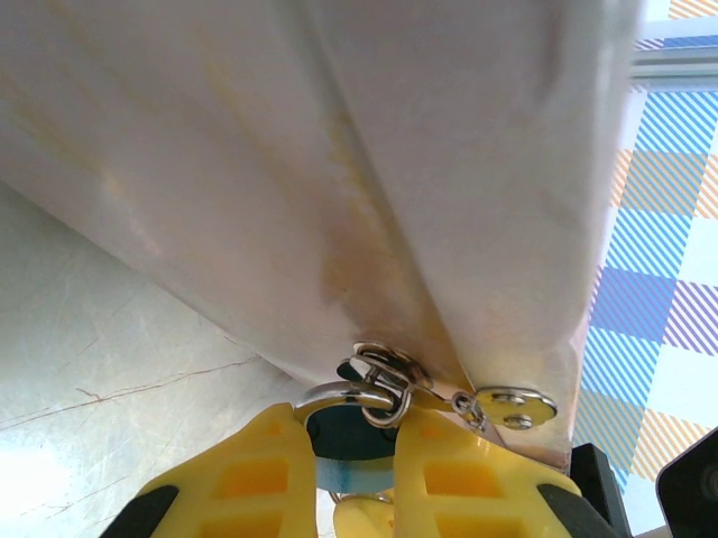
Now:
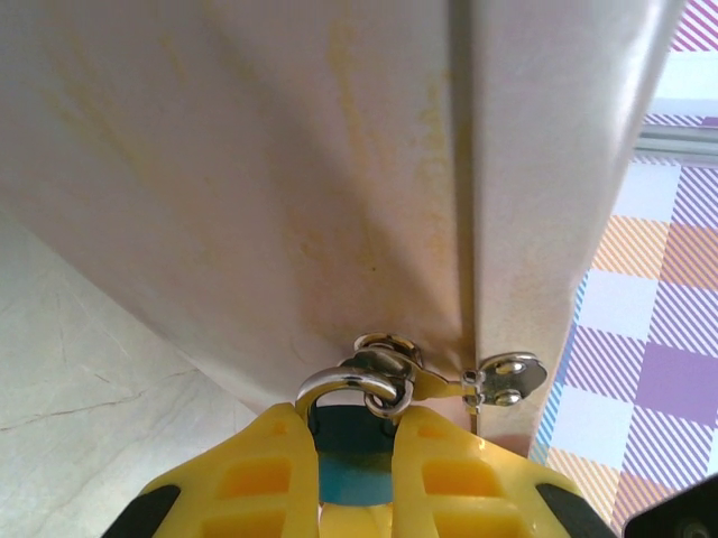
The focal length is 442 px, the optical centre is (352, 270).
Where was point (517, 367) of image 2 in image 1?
moved
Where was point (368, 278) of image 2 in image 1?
moved
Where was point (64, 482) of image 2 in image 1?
[205, 435]
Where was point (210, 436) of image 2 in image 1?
hidden
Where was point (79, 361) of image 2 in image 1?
[211, 324]
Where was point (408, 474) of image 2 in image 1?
on the gripper
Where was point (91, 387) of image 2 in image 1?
[222, 348]
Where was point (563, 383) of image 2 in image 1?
[661, 342]
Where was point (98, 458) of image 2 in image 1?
[230, 414]
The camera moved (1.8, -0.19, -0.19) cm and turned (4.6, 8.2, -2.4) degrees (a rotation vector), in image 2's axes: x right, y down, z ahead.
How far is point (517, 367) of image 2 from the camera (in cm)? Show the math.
Match in image 1: it moved, so can't triangulate
Estimated depth ≈ 7.3 cm
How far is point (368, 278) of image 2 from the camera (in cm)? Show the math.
Match in image 1: it moved, so can't triangulate
Estimated depth ≈ 6.7 cm
